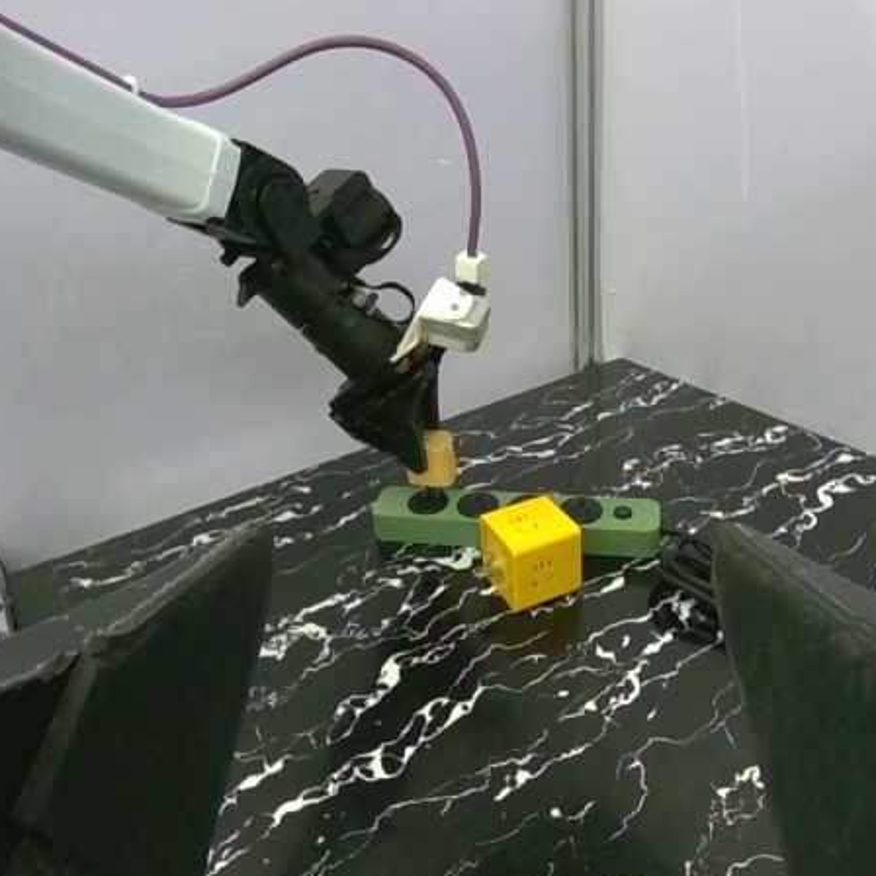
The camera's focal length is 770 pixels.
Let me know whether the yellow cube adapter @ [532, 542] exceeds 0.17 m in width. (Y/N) N.
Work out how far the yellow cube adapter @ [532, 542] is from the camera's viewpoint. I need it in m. About 0.57 m.
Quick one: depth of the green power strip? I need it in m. About 0.67 m.
